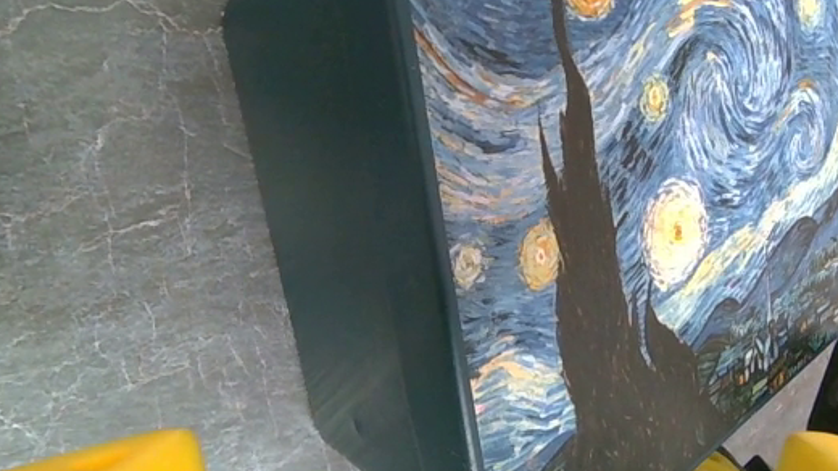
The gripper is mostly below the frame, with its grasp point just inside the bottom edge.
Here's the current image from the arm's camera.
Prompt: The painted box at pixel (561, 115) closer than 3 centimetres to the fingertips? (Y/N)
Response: N

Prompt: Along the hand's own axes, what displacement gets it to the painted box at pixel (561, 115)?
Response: 1.2 centimetres to the right, then 4.2 centimetres up, then 3.6 centimetres forward

